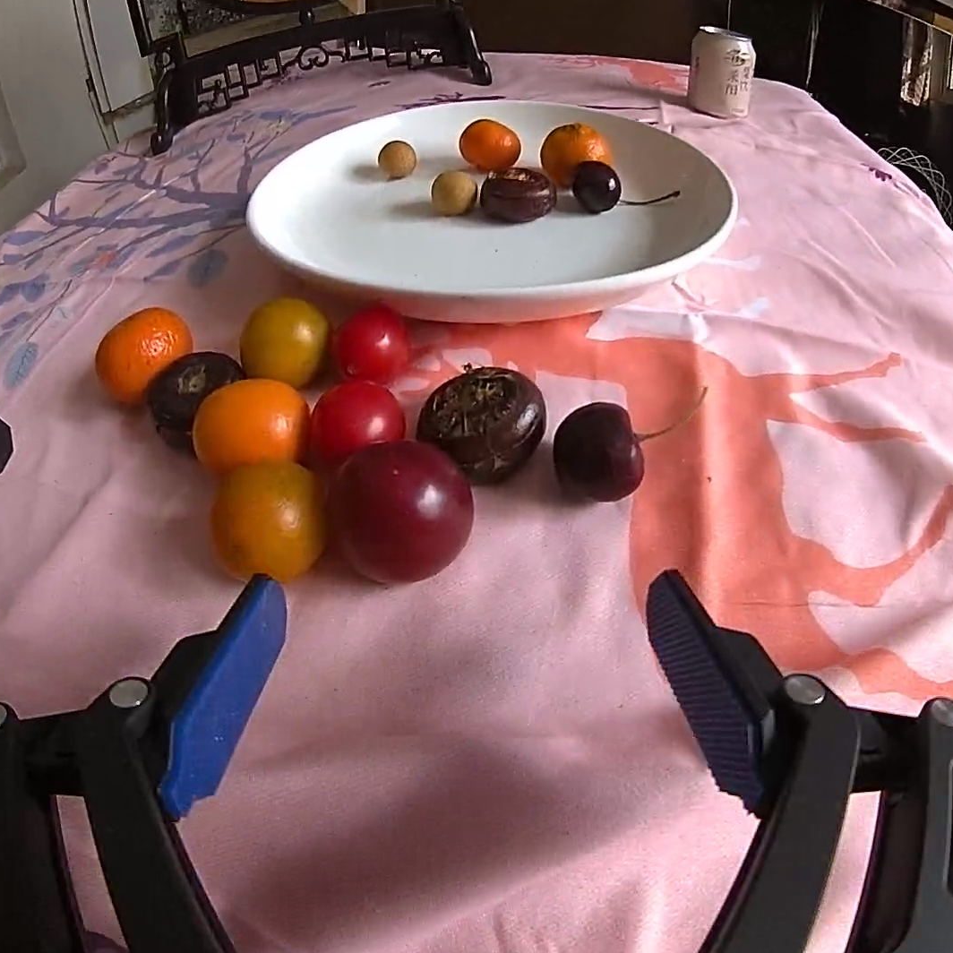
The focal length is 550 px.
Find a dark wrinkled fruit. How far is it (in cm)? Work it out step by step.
Position in the image: (485, 417)
Opposite edges: (442, 384), (532, 455)
Apparent size = √((532 - 442)² + (455 - 384)²) = 115 px
Physical size ≈ 3.6 cm
Distance = focal length × physical size / apparent size = 550 × 3.6 / 115 = 17.2 cm
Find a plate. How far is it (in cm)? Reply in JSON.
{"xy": [355, 231], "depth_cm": 27.4}
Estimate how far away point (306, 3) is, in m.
0.459
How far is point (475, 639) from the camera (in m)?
0.139
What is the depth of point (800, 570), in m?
0.141
